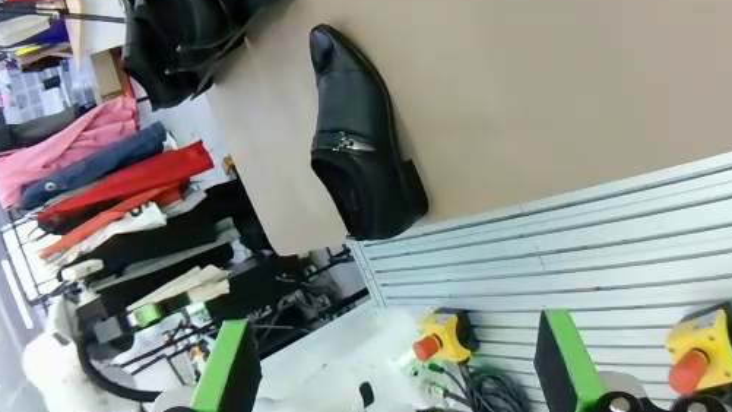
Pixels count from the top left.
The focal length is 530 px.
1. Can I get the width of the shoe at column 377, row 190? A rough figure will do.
10 centimetres
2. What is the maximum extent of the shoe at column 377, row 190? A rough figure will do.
27 centimetres
